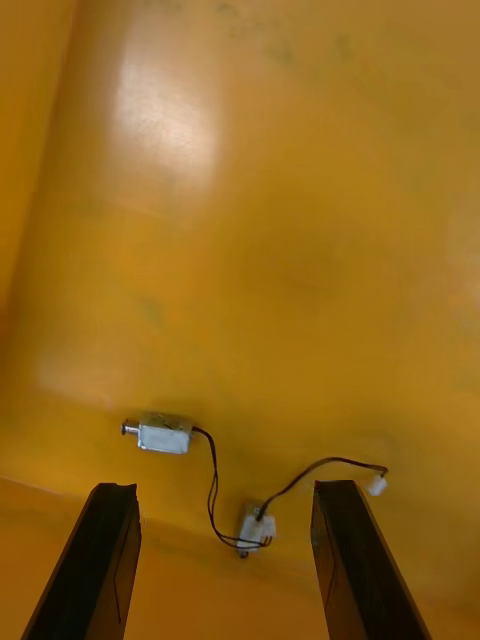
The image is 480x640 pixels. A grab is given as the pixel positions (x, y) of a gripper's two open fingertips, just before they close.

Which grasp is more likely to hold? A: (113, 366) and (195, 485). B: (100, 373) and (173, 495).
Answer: A

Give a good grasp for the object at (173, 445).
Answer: [[156, 461], [158, 393]]

